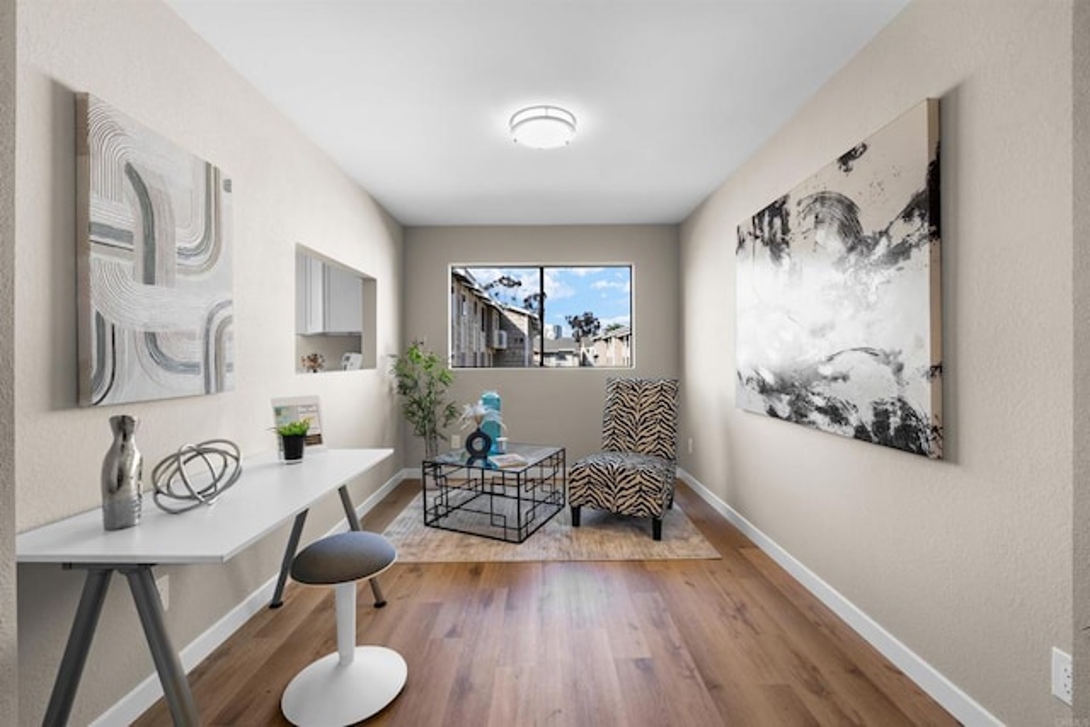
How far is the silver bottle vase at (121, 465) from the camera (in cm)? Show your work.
Edge pixels: (122, 415), (120, 530)
Actual size ≈ 32.1 cm
Size in pixels = √((122 - 120)² + (530 - 415)²) = 115 px
Focal length ≈ 510 px
Depth = focal length · actual size / size in pixels = 510 · 32.1 / 115 = 142.4 cm
